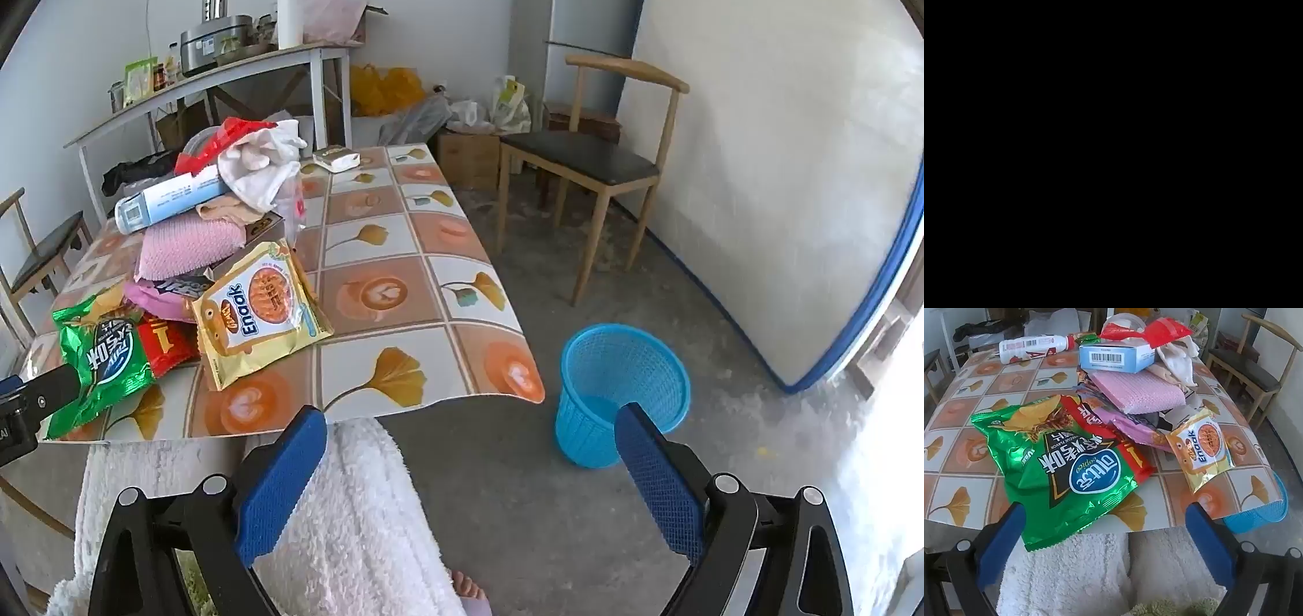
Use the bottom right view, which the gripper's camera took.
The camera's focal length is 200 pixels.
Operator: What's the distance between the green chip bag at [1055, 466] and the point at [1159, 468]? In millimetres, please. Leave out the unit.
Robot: 124
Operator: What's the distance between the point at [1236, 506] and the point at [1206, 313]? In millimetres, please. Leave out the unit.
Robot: 1997
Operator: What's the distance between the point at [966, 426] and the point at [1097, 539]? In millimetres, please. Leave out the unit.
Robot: 268
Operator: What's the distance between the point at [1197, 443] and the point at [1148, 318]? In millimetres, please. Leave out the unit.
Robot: 1521
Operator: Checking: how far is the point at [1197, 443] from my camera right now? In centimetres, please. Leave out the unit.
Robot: 23
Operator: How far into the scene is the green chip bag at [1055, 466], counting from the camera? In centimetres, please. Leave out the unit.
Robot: 20
